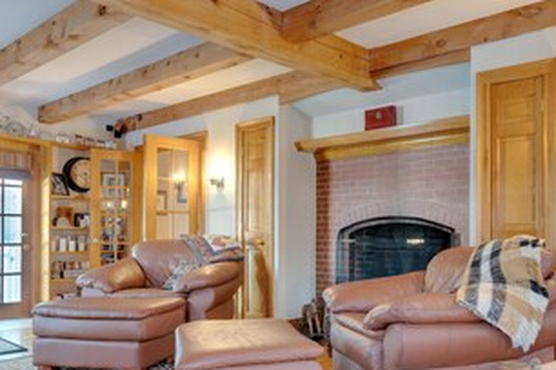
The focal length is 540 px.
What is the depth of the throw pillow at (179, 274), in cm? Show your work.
Opposite edges: (190, 262), (167, 289)
Physical span ≈ 29.6 cm
Span in the image = √((190 − 167)² + (289 − 262)²) = 35 px
Distance from the camera = focal length × physical span / span in the image = 540 × 29.6 / 35 = 456.7 cm
